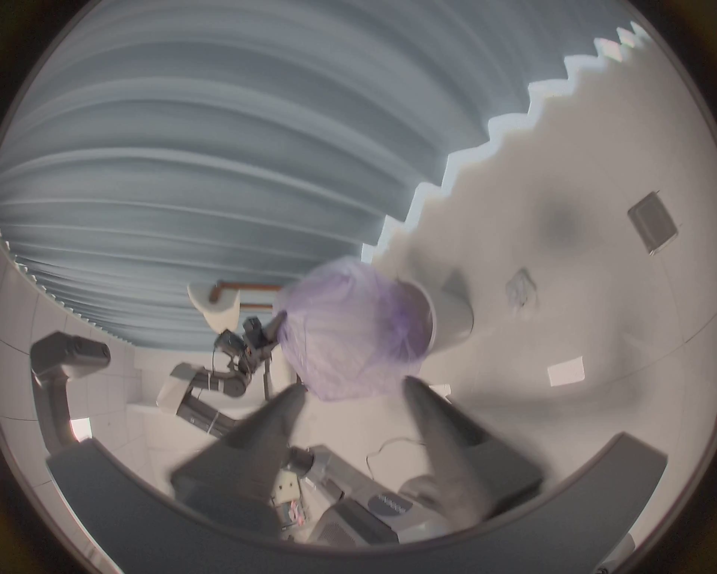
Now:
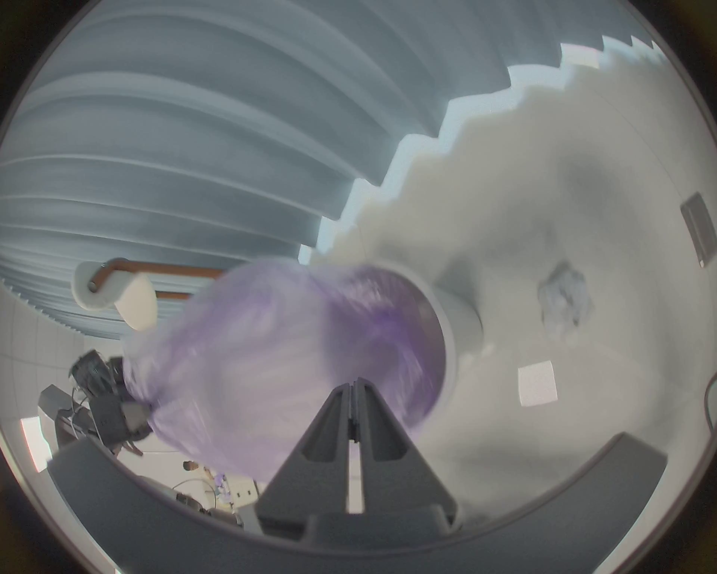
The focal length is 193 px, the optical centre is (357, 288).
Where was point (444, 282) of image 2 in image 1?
[448, 286]
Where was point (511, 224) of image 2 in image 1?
[488, 245]
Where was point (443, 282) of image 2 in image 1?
[448, 286]
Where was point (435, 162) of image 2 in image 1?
[440, 203]
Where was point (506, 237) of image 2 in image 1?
[485, 254]
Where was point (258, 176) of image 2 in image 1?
[320, 223]
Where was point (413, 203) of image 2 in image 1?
[426, 233]
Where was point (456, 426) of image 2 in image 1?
[462, 385]
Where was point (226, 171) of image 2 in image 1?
[299, 221]
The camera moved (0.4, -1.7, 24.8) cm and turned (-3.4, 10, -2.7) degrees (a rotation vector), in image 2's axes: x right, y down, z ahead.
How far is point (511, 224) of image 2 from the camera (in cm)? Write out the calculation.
Same point in image 1: (488, 245)
Lens distortion: too large to triangulate
Depth: about 30.1 cm
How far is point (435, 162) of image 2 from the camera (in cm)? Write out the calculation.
Same point in image 1: (440, 203)
Lens distortion: too large to triangulate
Depth: about 42.5 cm
